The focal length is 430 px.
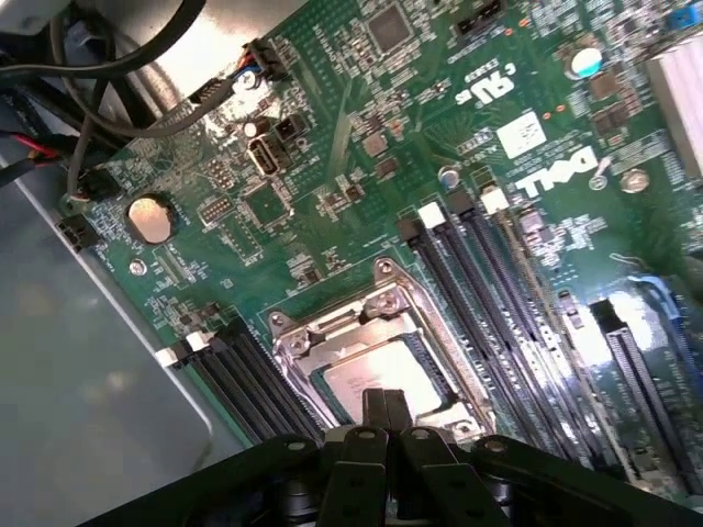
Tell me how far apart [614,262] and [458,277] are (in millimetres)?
57

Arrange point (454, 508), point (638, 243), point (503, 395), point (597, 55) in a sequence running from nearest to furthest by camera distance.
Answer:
point (454, 508)
point (597, 55)
point (638, 243)
point (503, 395)

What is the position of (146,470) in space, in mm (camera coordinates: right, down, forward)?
(-88, 87, 185)

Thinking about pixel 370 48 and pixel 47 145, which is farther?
pixel 47 145

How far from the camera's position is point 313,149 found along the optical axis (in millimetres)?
166

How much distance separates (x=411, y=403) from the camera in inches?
7.54

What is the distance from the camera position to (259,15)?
0.534 ft

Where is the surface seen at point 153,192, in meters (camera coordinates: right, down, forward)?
(-0.085, -0.033, 0.186)

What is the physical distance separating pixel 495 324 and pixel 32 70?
0.587 feet

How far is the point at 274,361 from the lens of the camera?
20.8 cm

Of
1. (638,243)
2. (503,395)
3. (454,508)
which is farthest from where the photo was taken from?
(503,395)

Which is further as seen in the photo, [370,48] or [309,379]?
[309,379]

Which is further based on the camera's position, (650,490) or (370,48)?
(650,490)

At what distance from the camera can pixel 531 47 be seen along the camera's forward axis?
0.139 meters

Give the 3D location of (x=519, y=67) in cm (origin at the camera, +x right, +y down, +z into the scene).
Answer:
(5.6, -6.7, 14.2)

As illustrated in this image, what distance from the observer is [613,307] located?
167 millimetres

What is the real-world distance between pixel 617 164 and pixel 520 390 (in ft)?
0.324

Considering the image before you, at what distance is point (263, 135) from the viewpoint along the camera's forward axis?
0.158 metres

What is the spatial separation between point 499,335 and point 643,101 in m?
0.097

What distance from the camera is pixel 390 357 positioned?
18.5 cm

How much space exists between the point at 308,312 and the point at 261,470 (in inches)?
4.16

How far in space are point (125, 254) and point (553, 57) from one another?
19.2 cm

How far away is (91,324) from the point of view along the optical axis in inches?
7.62
